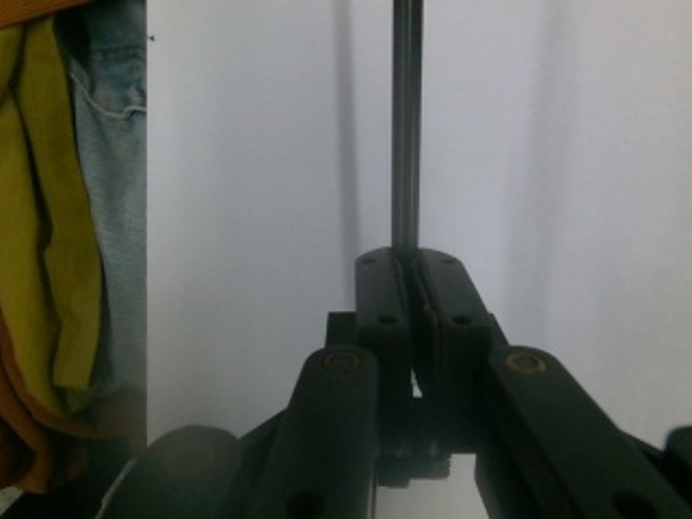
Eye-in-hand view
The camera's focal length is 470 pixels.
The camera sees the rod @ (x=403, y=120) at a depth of 9.2 cm.
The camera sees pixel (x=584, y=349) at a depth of 16.7 cm.
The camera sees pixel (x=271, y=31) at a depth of 17.2 cm.
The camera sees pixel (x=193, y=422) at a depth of 18.9 cm.
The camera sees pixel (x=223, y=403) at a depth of 18.7 cm.
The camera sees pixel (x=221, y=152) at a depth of 17.8 cm.
